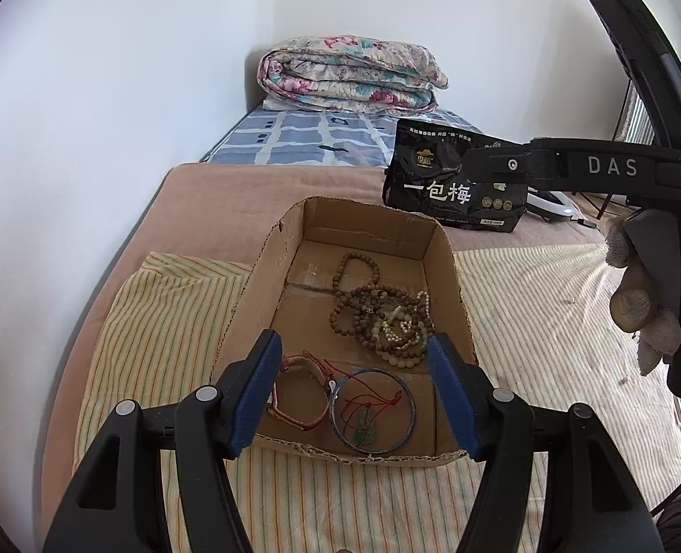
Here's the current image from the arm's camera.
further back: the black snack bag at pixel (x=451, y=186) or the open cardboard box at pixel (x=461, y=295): the black snack bag
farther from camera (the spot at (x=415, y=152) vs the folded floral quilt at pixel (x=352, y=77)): the folded floral quilt at pixel (x=352, y=77)
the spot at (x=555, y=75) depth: 46.0 inches
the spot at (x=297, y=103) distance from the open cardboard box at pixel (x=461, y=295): 40.1 inches
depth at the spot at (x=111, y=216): 12.1 inches
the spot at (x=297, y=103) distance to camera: 37.7 inches
